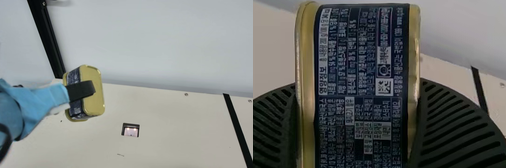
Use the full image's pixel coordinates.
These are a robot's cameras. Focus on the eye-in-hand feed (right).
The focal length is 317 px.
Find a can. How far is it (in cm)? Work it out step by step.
Location: (360, 108)
Edges: (299, 109), (416, 109)
Size in pixels = 416 − 299 = 117 px
Actual size ≈ 4.3 cm
Depth = focal length × actual size / size in pixels = 317 × 4.3 / 117 = 11.7 cm
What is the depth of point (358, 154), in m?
0.115
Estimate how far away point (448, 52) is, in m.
0.763
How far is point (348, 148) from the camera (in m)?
0.115
